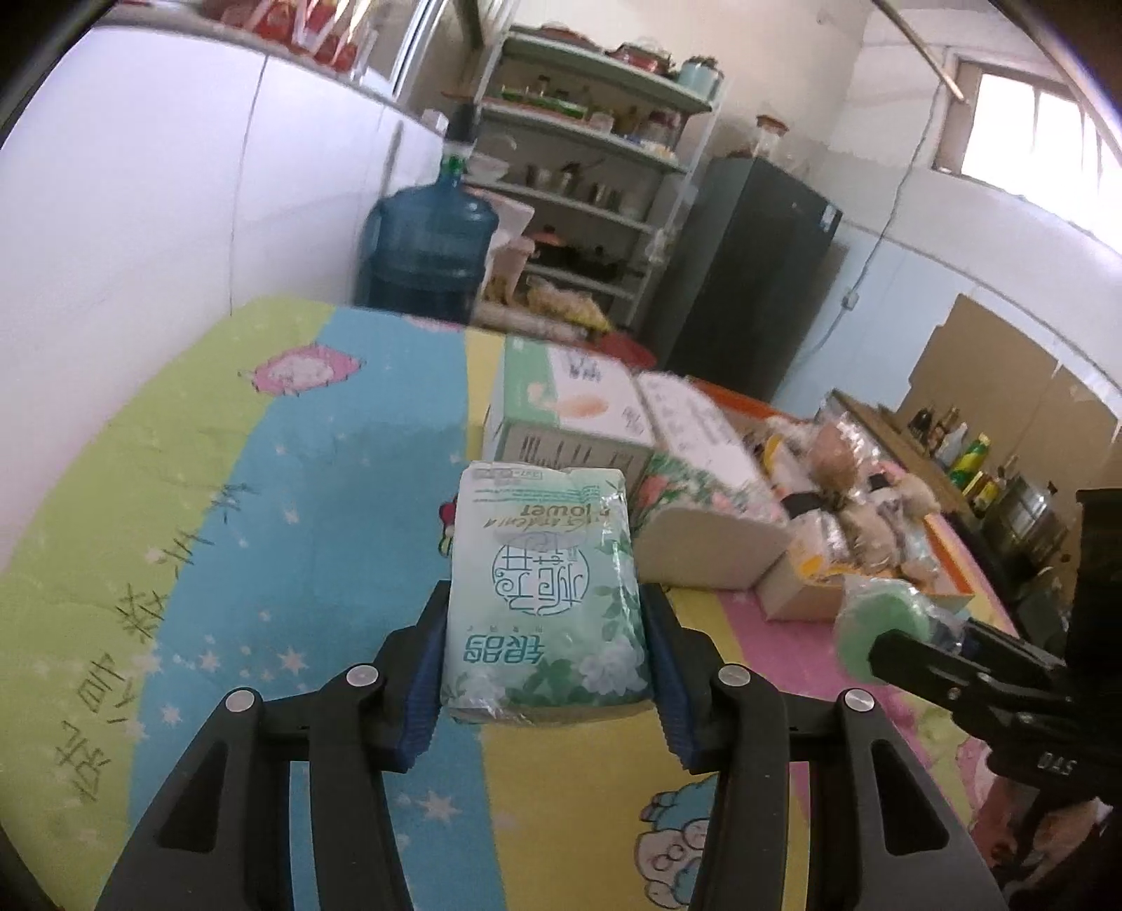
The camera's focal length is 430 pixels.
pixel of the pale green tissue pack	(541, 547)
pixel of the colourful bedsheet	(281, 491)
